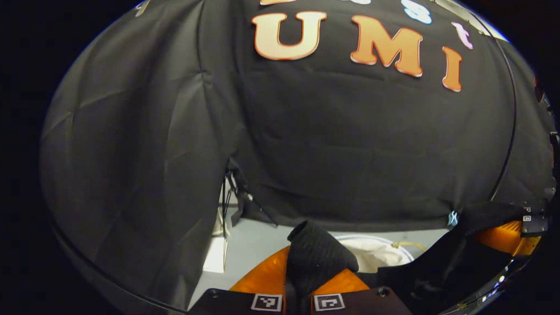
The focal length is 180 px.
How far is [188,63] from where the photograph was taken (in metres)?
0.587

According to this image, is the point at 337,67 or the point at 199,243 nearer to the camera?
the point at 337,67

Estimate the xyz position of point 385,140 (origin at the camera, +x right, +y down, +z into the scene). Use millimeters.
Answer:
(474, -97, 685)

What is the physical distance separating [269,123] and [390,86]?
22.53 inches

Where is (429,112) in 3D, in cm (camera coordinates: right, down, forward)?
(66.2, -24.8, 55.0)

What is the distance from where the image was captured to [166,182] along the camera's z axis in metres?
0.619

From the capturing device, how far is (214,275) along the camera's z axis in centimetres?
82.9

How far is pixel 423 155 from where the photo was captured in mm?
659

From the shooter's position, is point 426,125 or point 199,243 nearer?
point 426,125

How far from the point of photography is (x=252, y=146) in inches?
36.23

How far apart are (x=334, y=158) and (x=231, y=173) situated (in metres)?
0.578

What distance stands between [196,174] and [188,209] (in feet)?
0.650

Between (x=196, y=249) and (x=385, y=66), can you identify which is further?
(x=196, y=249)

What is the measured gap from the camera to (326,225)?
1.065 meters

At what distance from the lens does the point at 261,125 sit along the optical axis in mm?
817

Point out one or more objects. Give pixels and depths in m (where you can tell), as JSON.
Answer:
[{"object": "black cloth booth wall", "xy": [359, 143], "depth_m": 0.731}, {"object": "black garment", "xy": [316, 255]}, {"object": "white round laundry hamper", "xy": [381, 253]}]

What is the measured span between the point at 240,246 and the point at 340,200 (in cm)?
76.2

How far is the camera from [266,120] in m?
0.794
